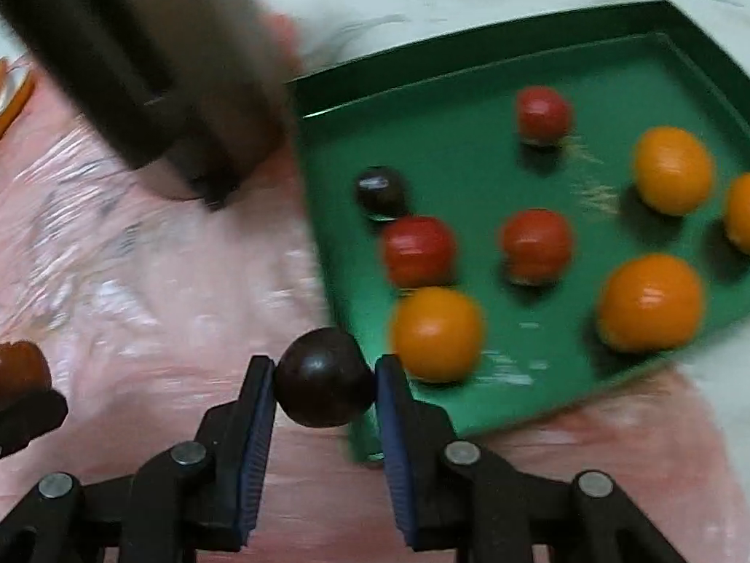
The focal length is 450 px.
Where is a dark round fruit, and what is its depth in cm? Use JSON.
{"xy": [322, 382], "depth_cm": 10.8}
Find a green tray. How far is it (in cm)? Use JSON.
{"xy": [427, 109], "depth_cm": 26.0}
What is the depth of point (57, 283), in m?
0.272
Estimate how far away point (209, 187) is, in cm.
27.2
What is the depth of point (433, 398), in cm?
17.8
